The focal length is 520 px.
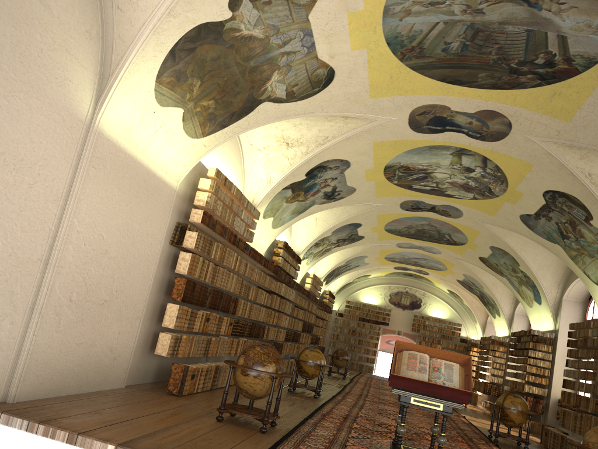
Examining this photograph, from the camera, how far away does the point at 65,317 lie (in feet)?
25.7

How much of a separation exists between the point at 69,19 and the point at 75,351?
494 cm

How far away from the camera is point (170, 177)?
10367 millimetres

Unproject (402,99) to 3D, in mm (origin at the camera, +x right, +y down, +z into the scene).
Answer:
(2361, -3094, 11862)

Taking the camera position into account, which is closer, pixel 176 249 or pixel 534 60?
pixel 534 60

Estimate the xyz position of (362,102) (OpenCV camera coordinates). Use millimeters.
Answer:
(1458, -3053, 11912)

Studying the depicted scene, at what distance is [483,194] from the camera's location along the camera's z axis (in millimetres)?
16922

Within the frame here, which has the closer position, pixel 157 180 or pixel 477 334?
pixel 157 180

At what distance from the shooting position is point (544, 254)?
19824 mm

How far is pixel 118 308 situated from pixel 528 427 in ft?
36.9

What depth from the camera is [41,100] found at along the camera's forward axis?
263 inches

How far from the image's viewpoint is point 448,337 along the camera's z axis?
3701 cm

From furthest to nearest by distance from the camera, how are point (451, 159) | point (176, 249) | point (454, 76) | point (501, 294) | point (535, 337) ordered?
point (501, 294) > point (535, 337) > point (451, 159) > point (176, 249) > point (454, 76)

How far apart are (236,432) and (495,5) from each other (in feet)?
26.3

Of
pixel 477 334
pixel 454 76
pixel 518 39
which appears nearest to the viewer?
pixel 518 39

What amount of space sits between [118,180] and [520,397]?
12.1 m

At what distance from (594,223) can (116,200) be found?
39.9 ft

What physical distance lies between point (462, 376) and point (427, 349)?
71 centimetres

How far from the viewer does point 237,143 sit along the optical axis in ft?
46.0

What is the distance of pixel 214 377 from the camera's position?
1219 cm

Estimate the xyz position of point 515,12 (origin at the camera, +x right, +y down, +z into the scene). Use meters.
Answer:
(3.52, -3.62, 8.43)

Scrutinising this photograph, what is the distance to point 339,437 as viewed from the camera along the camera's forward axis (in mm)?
9601

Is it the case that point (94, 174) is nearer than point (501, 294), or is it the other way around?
point (94, 174)
